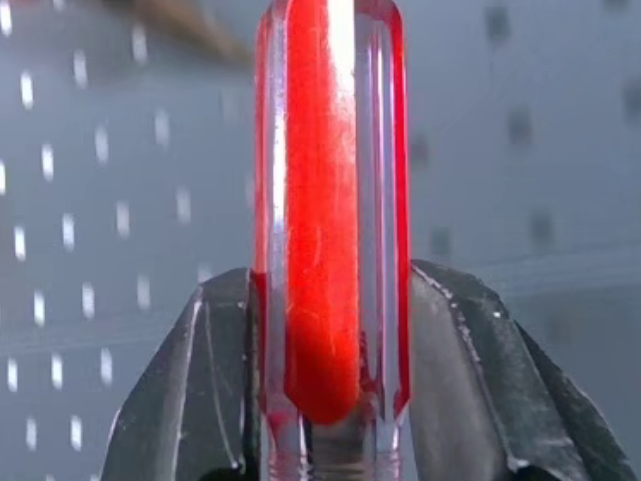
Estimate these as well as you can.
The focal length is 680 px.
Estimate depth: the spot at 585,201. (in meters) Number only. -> 0.173
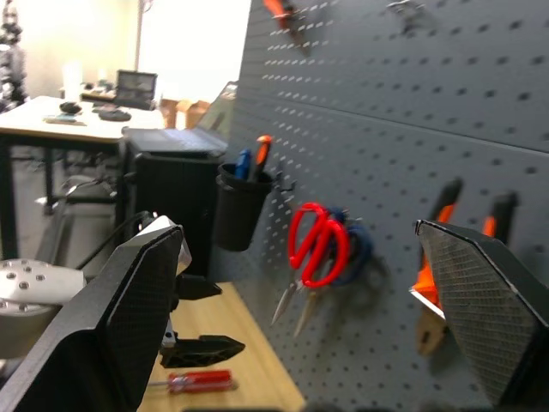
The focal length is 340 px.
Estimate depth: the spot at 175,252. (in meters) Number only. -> 0.099
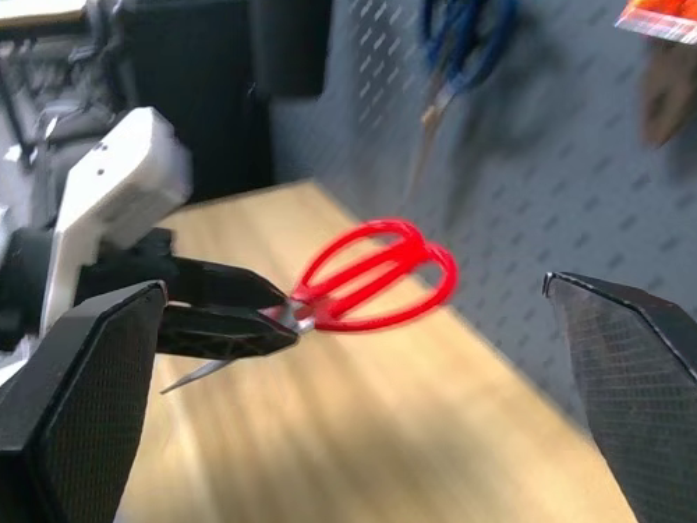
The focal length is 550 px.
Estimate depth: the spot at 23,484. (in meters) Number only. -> 0.059
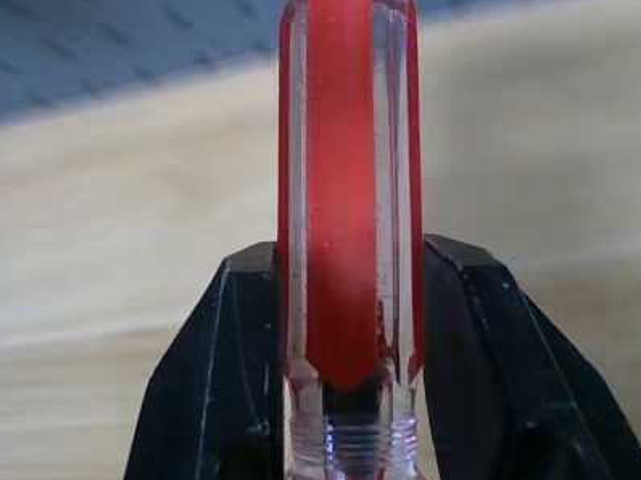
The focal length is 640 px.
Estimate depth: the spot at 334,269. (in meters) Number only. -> 0.089
